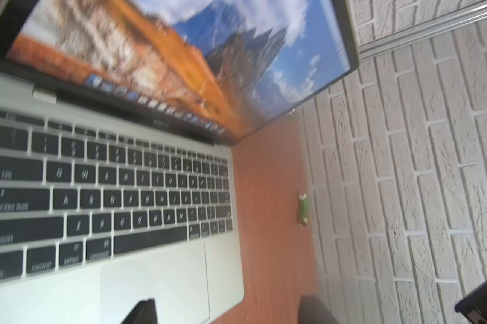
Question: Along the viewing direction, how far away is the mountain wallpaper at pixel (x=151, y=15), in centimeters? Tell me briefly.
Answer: 16.3 centimeters.

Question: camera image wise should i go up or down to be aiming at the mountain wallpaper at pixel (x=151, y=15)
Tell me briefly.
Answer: Up, toward the mountain wallpaper at pixel (x=151, y=15).

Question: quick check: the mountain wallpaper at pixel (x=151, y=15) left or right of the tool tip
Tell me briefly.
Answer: Left, I think.

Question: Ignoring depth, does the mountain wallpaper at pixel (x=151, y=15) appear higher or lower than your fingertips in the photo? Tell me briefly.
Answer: The mountain wallpaper at pixel (x=151, y=15) is higher in the photo.

